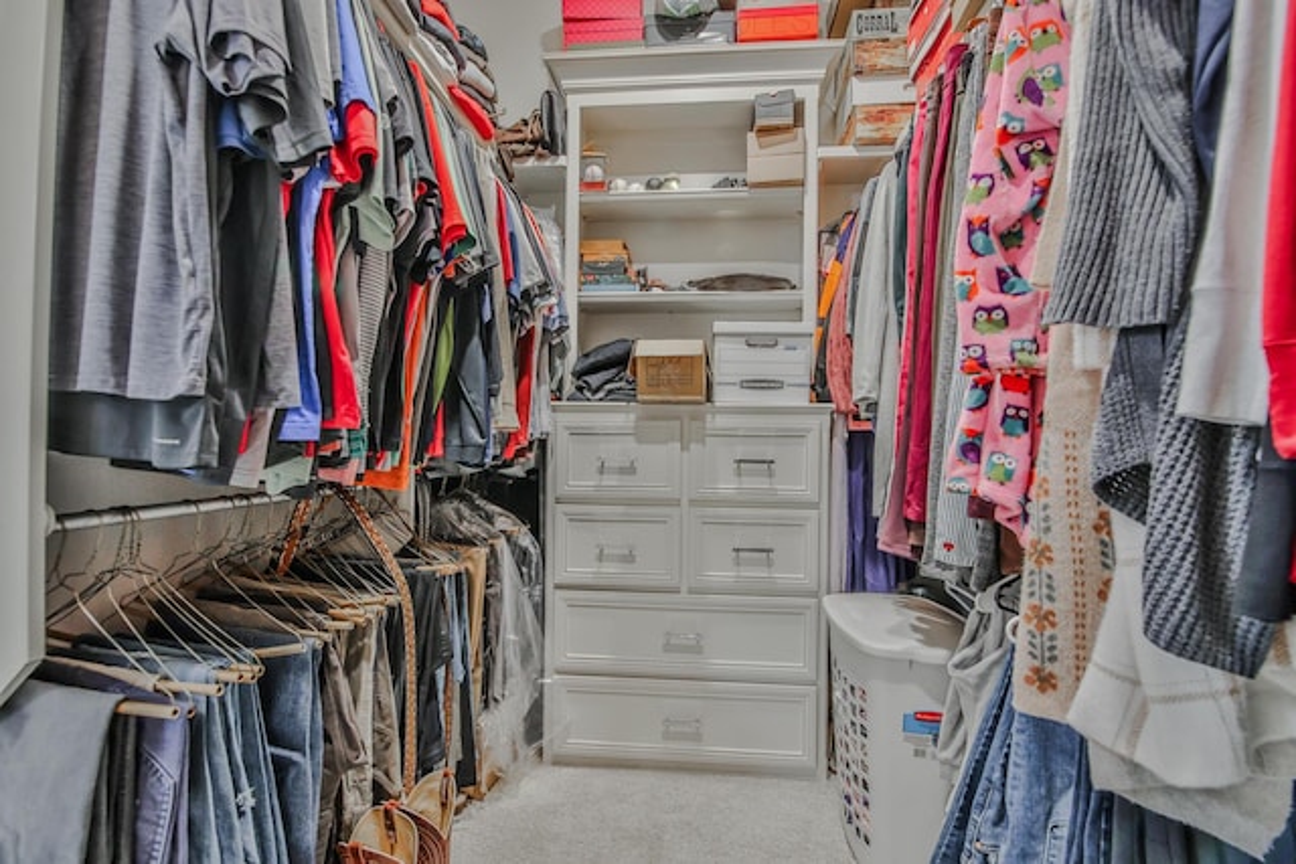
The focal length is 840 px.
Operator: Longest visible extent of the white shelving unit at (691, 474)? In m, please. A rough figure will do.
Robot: I'd put the white shelving unit at (691, 474) at 2.1 m.
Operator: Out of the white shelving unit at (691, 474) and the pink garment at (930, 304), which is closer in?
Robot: I'd say the pink garment.
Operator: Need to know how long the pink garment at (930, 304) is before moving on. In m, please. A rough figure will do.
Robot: I'd put the pink garment at (930, 304) at 0.9 m.
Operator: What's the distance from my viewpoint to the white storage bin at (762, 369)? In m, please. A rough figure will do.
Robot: Its depth is about 2.5 m.
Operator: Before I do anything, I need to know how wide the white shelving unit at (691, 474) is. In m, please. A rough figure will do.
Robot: 0.8 m wide.
